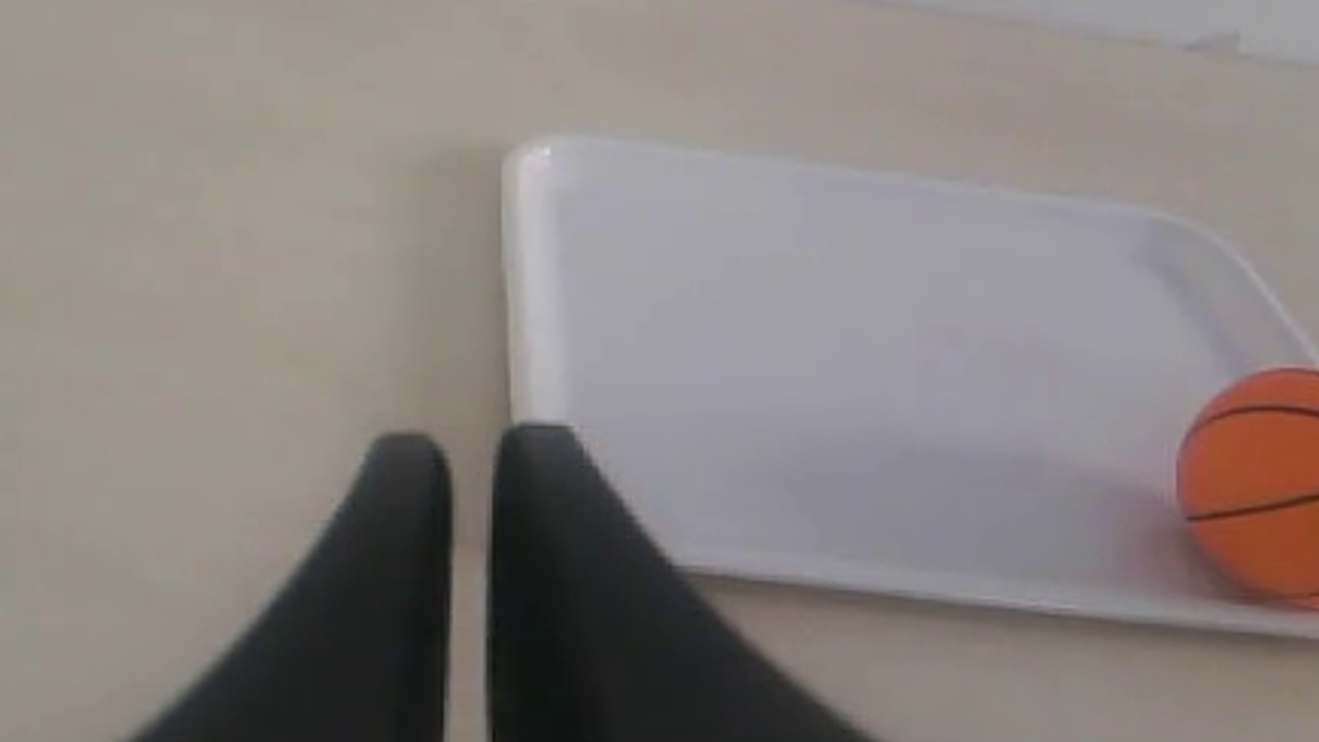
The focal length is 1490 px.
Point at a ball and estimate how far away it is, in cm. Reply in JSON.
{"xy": [1305, 491], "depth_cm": 38.1}
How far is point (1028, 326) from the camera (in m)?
0.481
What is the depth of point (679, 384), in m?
0.429
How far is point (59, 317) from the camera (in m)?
0.411
